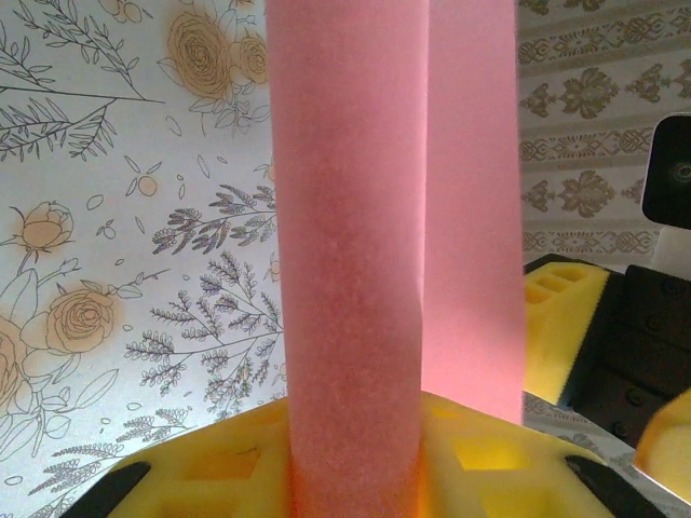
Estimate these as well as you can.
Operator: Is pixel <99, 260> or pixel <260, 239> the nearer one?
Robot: pixel <99, 260>
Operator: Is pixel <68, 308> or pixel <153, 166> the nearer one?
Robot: pixel <68, 308>
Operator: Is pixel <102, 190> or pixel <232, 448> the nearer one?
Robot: pixel <232, 448>
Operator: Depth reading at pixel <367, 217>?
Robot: ~6.4 cm
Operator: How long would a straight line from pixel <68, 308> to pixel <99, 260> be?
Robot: ~2.3 cm
